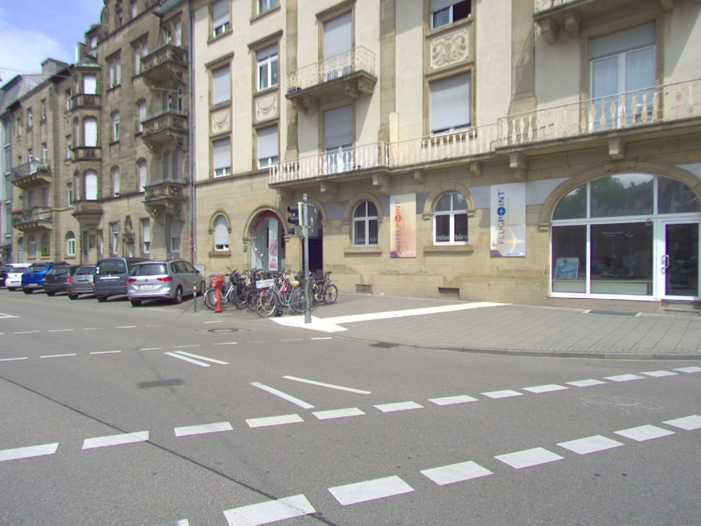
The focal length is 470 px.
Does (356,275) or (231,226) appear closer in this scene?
(356,275)

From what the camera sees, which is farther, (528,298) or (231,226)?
(231,226)

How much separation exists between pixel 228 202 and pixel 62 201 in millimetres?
21315

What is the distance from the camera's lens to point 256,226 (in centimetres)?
2281

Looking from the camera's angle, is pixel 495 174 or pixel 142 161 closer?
pixel 495 174

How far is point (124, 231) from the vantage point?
3063 centimetres

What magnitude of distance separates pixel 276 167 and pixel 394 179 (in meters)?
5.61

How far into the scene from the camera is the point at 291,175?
819 inches

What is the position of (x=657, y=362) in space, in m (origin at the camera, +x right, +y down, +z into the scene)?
(4.92, 1.54, 7.73)

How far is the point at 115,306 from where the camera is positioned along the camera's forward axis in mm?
17940

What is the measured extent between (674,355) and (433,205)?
959 centimetres

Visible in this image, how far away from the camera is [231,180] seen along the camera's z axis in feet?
77.1

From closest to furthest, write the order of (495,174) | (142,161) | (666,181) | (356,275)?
(666,181), (495,174), (356,275), (142,161)

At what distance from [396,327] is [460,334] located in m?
1.65

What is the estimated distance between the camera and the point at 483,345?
9051mm

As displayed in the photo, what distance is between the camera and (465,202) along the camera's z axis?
52.4ft

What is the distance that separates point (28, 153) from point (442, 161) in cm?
4048

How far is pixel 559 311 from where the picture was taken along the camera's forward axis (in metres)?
13.0

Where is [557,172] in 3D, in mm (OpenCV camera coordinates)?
(6018, -2551, 13945)

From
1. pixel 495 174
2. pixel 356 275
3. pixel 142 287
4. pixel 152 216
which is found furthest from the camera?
pixel 152 216

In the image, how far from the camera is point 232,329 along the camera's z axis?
11.3 meters

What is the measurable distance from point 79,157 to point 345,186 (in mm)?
23561

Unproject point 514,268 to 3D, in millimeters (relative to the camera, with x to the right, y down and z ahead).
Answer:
(5053, 168, 14752)
